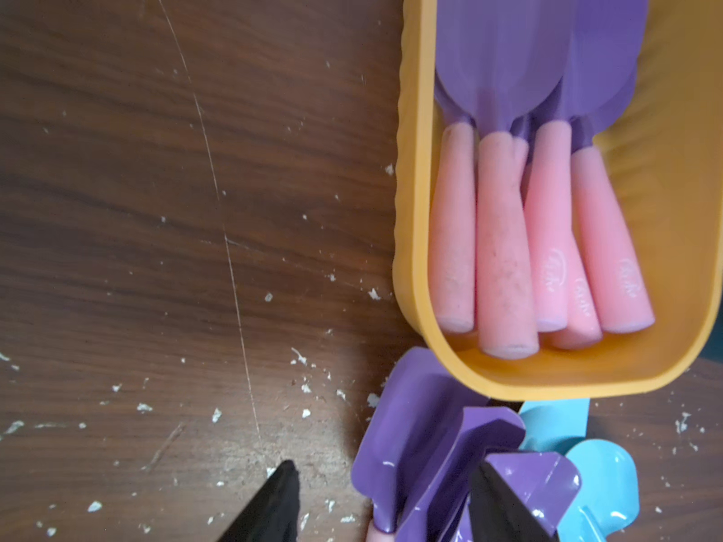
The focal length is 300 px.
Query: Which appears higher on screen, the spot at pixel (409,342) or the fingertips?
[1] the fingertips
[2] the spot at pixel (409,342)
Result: [2]
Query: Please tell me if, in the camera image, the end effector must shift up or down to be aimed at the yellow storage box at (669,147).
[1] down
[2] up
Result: [2]
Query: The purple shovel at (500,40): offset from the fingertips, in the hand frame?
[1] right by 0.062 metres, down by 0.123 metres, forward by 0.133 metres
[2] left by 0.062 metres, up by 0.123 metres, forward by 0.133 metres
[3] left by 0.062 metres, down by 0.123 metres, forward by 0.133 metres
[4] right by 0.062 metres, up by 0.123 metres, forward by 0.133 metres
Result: [4]
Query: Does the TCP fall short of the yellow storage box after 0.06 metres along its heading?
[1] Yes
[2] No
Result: [1]
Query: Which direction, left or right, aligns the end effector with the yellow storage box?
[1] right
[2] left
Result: [1]
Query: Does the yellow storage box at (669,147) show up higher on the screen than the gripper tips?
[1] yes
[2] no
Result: [1]
